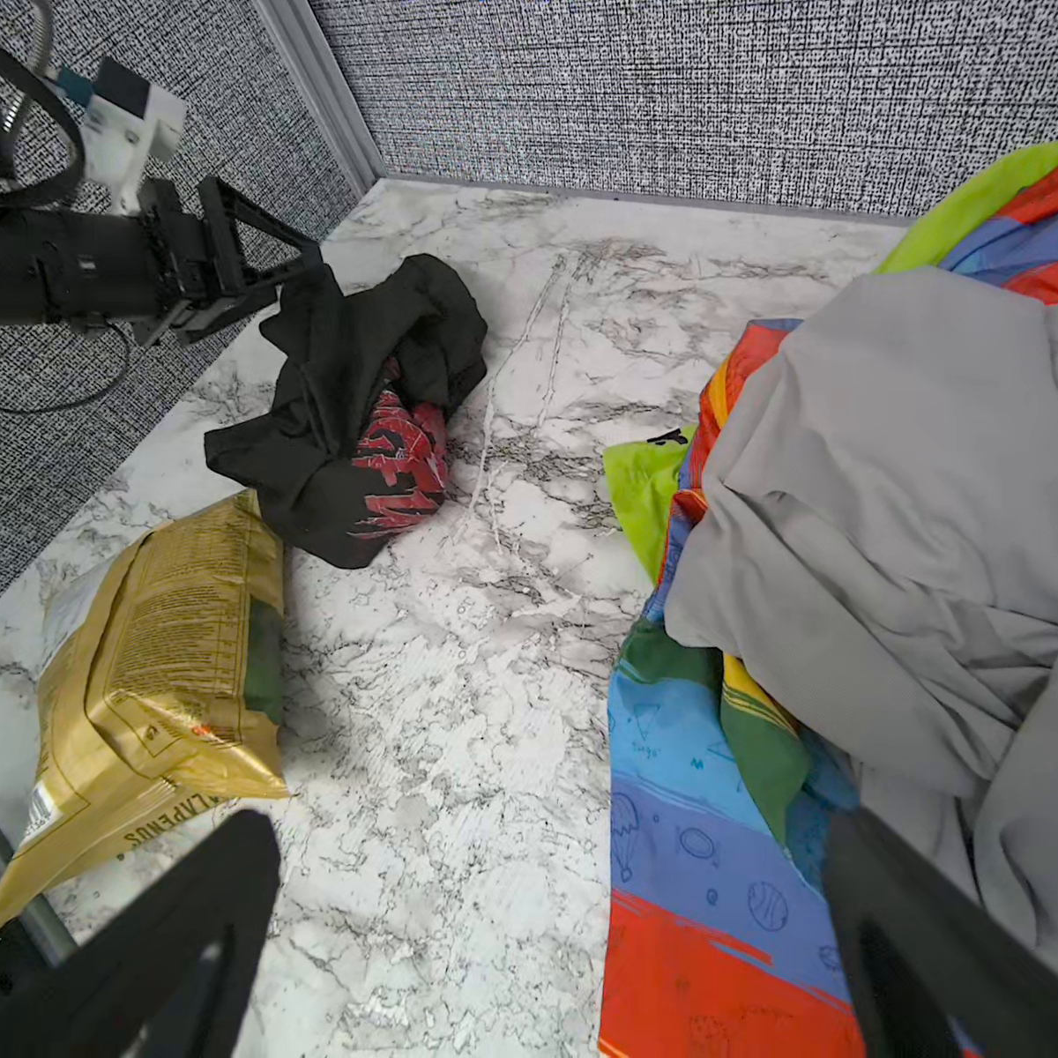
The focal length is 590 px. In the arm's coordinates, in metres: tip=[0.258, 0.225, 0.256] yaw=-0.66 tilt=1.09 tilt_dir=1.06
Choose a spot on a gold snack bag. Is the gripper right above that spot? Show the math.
Gold snack bag: pixel (161, 659)
Spot straight below the gripper: (676, 908)
Offset right in the image ~ -0.280 m
Offset up in the image ~ 0.118 m
Image right, in the arm's axes = (cos(yaw), sin(yaw)) = (cos(-0.66), sin(-0.66)) = (0.790, -0.613)
Image up, in the arm's axes = (-sin(yaw), cos(yaw)) = (0.613, 0.790)
Move = offset right * image right + offset up * image up = -0.280 * (0.790, -0.613) + 0.118 * (0.613, 0.790) = (-0.149, 0.265) m
New position = tip + move = (0.258, 0.225) + (-0.149, 0.265) = (0.109, 0.490) m
Distance to move = sqrt((-0.149)**2 + 0.265**2) = 0.304 m
Lined up (within 0.02 m)? 0.304 >= 0.02, so no
